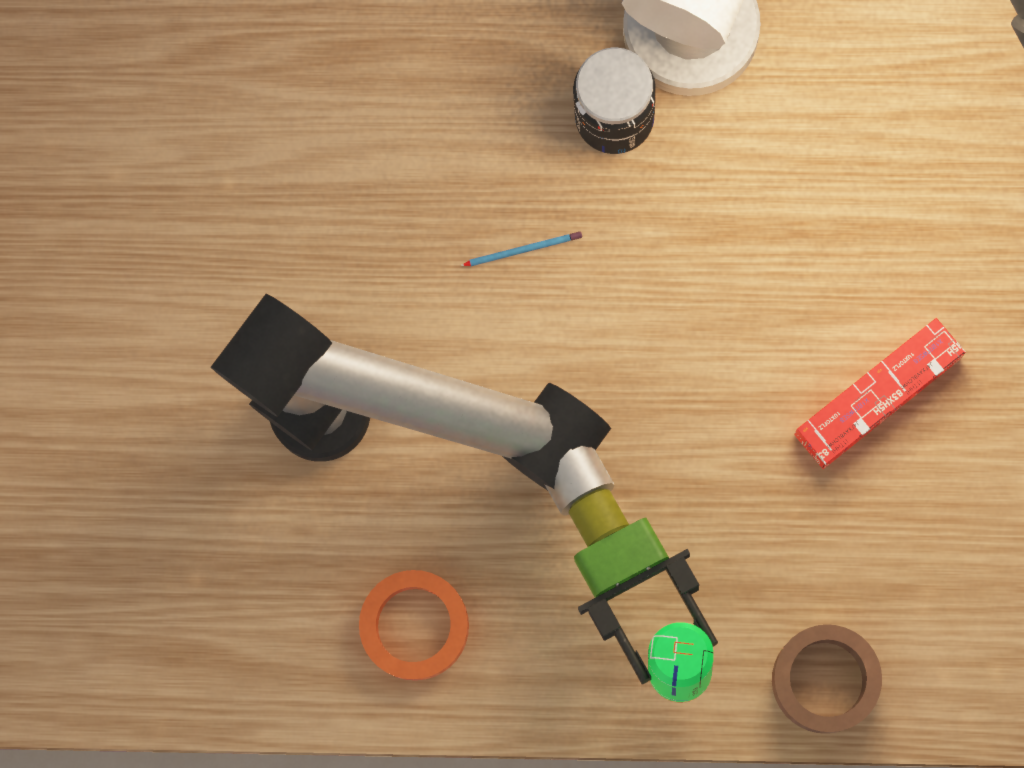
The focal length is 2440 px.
> Estimate how far from the lens the pen @ (523, 249) is. Tell me briefly.
The pen @ (523, 249) lies at roughly 2.55 meters from the camera.
> How far off is the box @ (879, 393) from whoever took this picture? Tell me briefly.
The camera is separated from the box @ (879, 393) by 2.47 meters.
> Report the depth value at the jar @ (680, 662). Tell me briefly.
From where the picture was taken, the jar @ (680, 662) is about 2.31 meters away.
